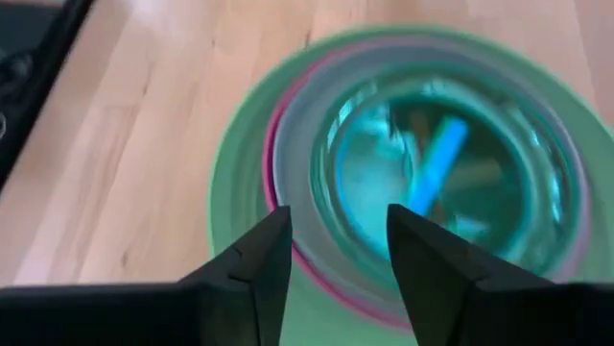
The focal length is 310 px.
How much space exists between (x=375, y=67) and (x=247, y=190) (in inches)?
4.70

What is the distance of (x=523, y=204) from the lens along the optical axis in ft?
0.602

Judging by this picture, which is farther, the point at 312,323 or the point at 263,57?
the point at 263,57

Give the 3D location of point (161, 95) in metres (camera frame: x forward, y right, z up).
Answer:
(0.275, -0.128, 0.068)

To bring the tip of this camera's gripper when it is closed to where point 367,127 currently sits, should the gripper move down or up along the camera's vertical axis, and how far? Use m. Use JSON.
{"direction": "up", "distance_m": 0.049}

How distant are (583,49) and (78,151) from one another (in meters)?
0.436

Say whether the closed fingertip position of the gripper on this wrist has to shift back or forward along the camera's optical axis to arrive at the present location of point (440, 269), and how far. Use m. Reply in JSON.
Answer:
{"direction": "back", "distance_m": 0.038}

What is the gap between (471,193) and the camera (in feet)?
0.637

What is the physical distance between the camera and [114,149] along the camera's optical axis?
258 millimetres

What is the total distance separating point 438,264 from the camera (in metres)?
0.072

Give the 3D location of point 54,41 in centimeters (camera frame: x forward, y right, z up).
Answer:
(30.4, -24.7, 12.8)

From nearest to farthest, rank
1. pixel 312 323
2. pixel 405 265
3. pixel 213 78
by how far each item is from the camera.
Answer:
pixel 405 265 → pixel 312 323 → pixel 213 78

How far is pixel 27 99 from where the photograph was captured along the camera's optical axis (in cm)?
27.5

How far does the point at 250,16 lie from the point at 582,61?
295 millimetres

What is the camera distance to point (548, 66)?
0.851ft

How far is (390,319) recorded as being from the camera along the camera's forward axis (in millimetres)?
161

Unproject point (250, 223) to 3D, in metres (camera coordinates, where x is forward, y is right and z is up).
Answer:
(0.189, -0.033, -0.031)

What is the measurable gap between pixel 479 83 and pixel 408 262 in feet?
0.568

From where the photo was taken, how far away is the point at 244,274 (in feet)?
0.201

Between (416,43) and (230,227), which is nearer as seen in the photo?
(230,227)

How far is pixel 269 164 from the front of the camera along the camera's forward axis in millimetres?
194

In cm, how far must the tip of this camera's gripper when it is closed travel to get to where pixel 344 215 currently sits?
8.2

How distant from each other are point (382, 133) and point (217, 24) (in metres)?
0.202

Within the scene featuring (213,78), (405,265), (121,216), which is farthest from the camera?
(213,78)

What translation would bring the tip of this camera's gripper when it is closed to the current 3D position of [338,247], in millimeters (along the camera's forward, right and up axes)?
(72, 8, -25)

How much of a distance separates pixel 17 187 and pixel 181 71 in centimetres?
16.3
